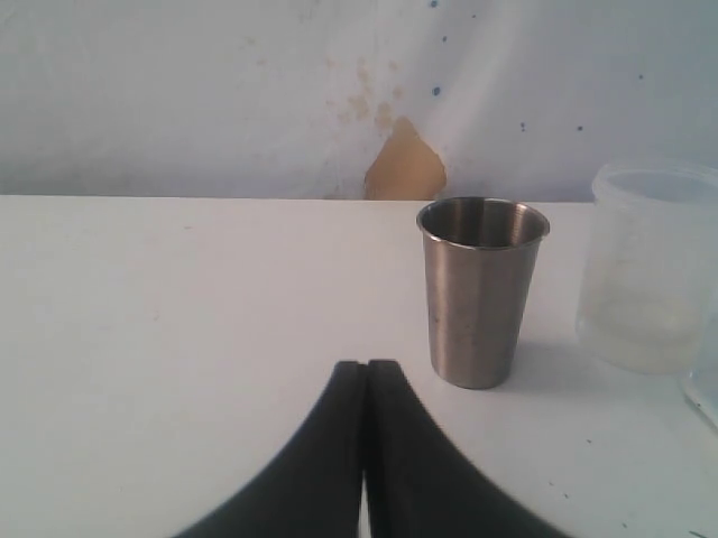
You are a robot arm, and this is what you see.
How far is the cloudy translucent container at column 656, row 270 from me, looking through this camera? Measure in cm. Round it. 37
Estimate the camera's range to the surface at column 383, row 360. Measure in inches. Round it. 17
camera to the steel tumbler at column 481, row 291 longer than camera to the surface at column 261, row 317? no
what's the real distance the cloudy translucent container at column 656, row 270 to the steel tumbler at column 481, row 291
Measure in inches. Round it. 5
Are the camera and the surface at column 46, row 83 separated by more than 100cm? no
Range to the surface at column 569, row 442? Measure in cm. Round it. 36
